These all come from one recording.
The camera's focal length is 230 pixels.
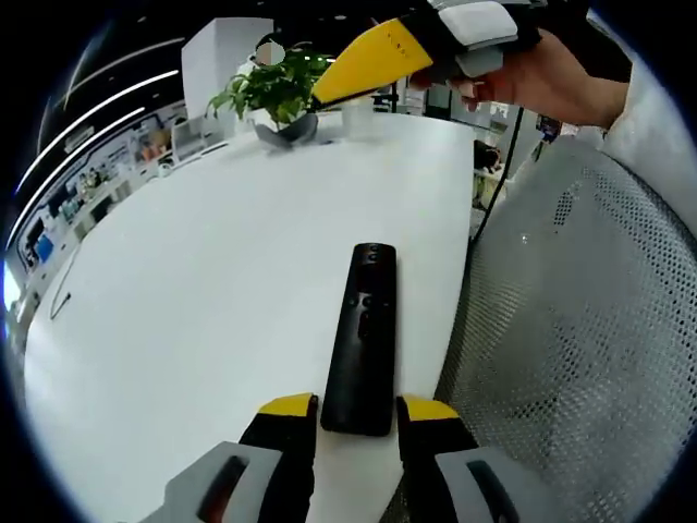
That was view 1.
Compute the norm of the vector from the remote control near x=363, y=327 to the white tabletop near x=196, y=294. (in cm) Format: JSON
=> {"estimate_cm": 16.7}
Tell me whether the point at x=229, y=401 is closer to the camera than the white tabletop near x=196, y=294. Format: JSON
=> {"estimate": true}
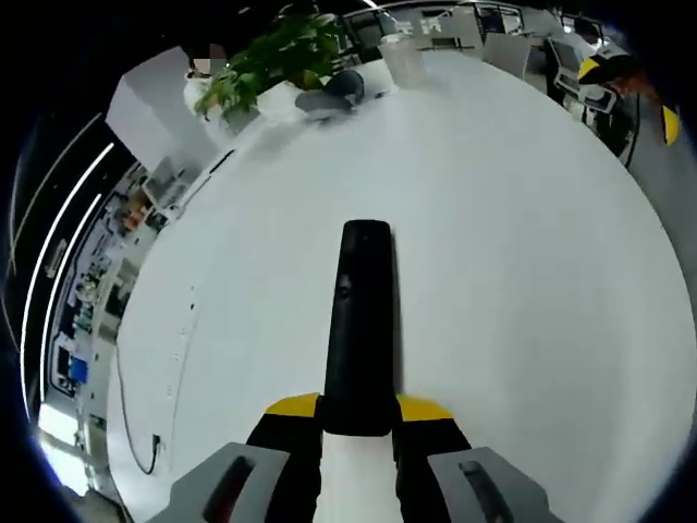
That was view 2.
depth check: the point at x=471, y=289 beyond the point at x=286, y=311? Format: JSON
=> {"estimate": false}
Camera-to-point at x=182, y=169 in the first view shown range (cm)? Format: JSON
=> {"estimate_cm": 56.0}
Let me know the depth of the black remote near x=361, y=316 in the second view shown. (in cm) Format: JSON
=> {"estimate_cm": 12.8}
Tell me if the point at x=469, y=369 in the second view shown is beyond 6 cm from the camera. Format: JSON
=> {"estimate": true}
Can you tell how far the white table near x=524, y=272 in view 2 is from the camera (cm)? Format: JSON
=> {"estimate_cm": 13.0}
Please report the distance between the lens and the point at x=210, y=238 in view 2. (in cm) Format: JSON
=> {"estimate_cm": 32.0}
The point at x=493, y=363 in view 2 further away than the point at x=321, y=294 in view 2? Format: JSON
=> {"estimate": false}
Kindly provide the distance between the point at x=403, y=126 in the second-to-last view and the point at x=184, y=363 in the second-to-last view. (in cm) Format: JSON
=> {"estimate_cm": 95.6}
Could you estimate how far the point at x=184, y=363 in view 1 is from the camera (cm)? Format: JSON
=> {"estimate_cm": 13.3}
